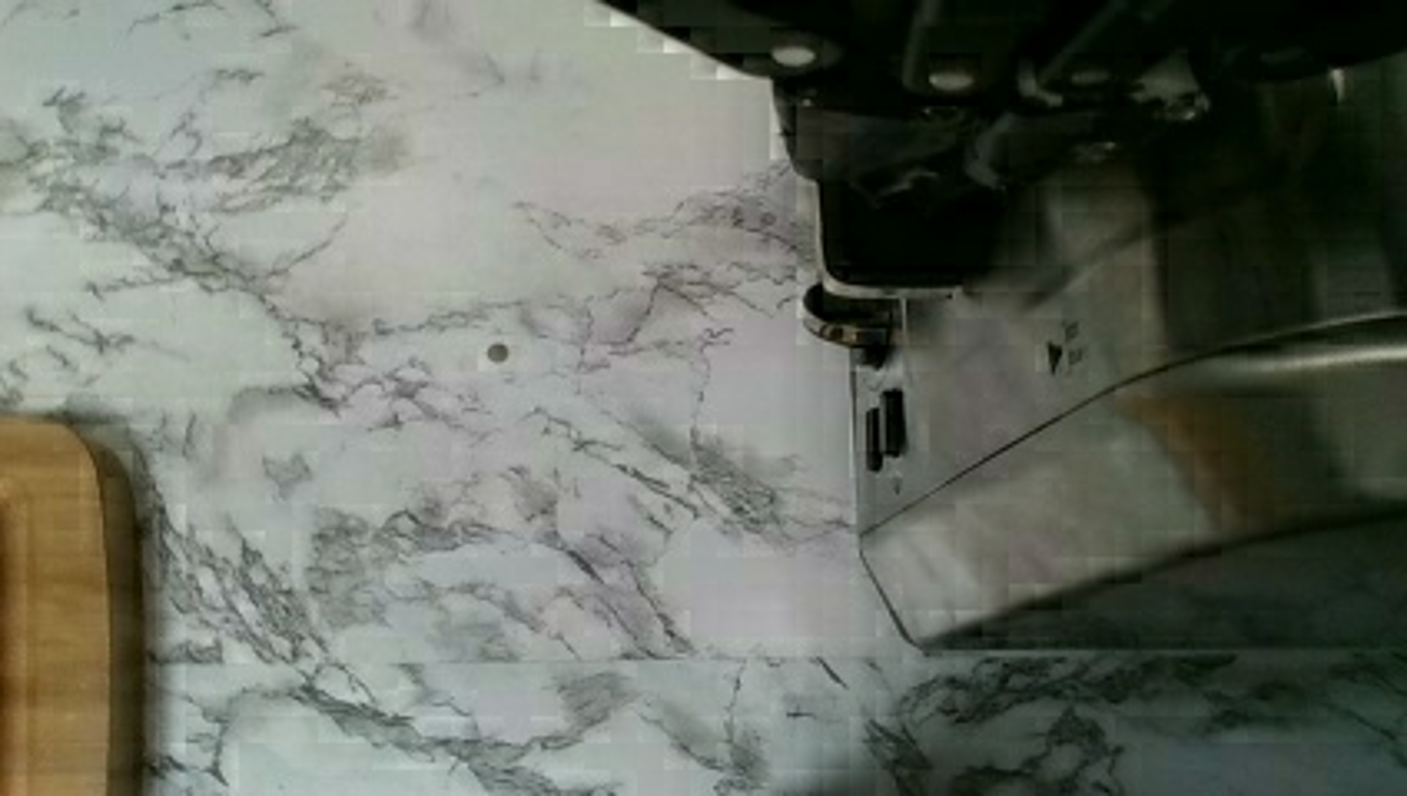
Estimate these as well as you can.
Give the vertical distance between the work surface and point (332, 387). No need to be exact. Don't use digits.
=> zero centimetres
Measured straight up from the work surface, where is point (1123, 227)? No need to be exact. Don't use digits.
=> sixteen centimetres
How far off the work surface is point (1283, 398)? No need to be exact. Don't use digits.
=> seventeen centimetres
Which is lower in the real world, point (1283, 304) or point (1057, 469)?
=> point (1057, 469)
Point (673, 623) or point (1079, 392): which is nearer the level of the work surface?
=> point (673, 623)
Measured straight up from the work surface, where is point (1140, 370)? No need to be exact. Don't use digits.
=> sixteen centimetres
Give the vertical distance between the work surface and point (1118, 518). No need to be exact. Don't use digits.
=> fourteen centimetres
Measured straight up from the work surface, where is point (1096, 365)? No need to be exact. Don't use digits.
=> fifteen centimetres
